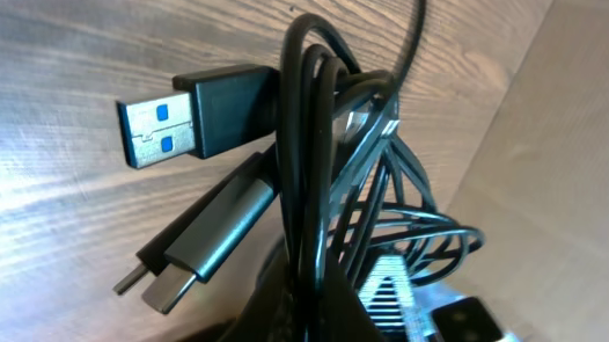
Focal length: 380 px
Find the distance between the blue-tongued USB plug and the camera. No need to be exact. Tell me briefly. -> Roughly 88 millimetres from the viewpoint.
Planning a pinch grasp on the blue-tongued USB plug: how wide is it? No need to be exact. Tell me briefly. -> The blue-tongued USB plug: about 16 millimetres.
